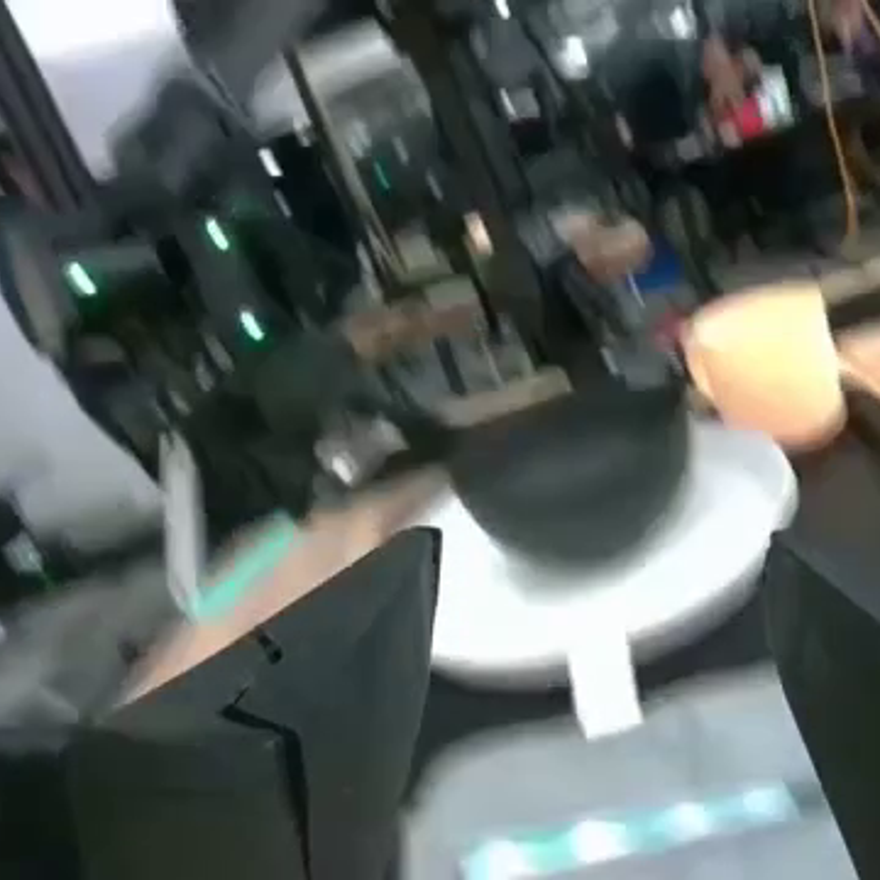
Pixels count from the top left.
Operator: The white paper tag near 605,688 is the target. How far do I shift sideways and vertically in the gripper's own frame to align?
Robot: You'd move 0.6 inches to the right and 6.5 inches down.
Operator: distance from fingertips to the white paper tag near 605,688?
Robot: Close to 9.9 inches.
